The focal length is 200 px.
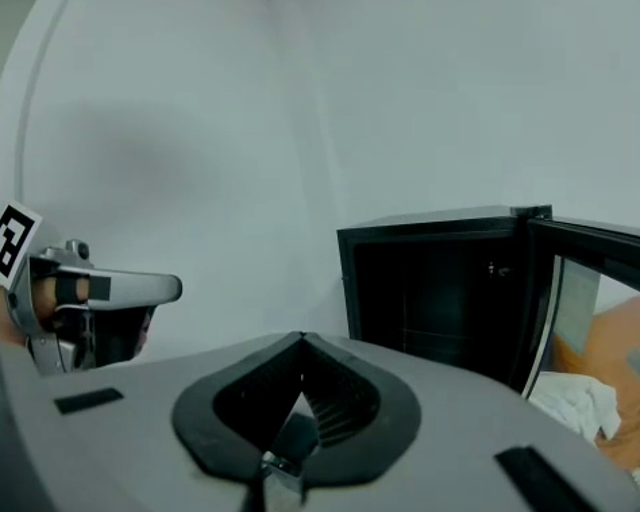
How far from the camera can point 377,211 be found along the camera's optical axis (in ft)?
2.372

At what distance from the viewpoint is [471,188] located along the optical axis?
521 mm

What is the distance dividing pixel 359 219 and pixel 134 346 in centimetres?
73.9

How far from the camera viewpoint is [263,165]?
68.6 centimetres

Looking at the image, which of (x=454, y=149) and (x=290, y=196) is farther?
(x=290, y=196)

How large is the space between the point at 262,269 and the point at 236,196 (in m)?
0.265

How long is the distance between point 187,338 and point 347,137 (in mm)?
867

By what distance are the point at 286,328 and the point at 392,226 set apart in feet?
1.992

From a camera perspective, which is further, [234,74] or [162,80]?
[234,74]

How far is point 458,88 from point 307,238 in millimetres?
775

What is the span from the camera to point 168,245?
0.458 m

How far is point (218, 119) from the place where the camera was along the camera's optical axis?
530 mm

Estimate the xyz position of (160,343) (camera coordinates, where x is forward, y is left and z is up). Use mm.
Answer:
(439, 421, -246)

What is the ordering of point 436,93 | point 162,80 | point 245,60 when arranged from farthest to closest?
point 245,60 → point 436,93 → point 162,80

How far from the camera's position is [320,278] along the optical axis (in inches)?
35.33

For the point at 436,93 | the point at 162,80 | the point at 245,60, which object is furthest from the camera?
the point at 245,60

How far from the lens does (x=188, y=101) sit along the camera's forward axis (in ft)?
1.463

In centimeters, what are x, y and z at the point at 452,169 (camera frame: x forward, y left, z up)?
(53.6, -41.2, 25.5)

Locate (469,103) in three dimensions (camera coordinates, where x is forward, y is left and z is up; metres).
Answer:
(0.437, -0.454, 0.438)

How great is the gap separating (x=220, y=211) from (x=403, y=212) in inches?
23.57

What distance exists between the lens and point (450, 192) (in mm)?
563

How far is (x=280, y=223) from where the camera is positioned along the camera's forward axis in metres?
0.755

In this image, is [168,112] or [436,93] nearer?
[168,112]
